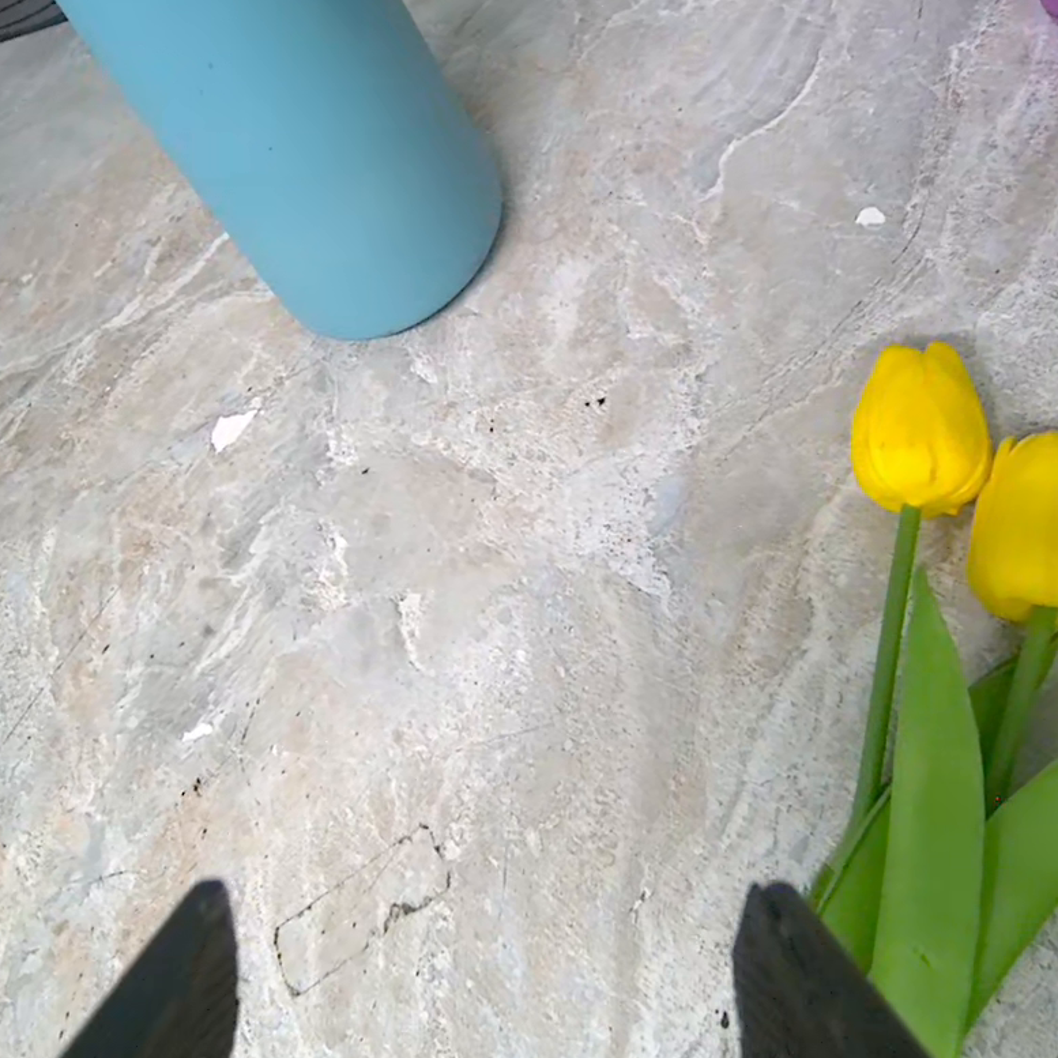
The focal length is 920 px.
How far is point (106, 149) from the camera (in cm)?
52.8
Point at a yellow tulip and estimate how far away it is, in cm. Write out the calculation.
Pixel: (918, 430)
Edges: (921, 350), (921, 511)
Size in pixels = 511 − 350 = 161 px
True size ≈ 4.2 cm
Distance from the camera = focal length × true size ÷ size in pixels = 920 × 4.2 ÷ 161 = 24.0 cm
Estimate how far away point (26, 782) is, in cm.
32.9
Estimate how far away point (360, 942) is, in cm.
25.8
